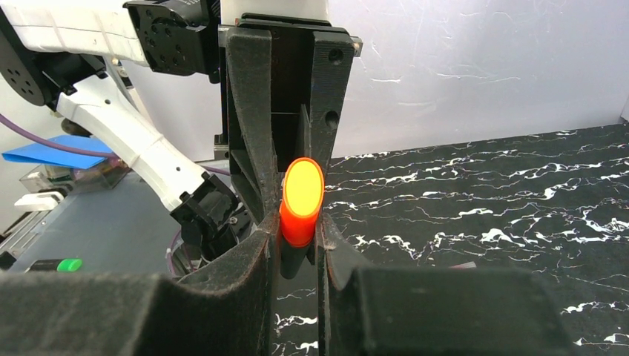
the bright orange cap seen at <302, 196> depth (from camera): 12 cm
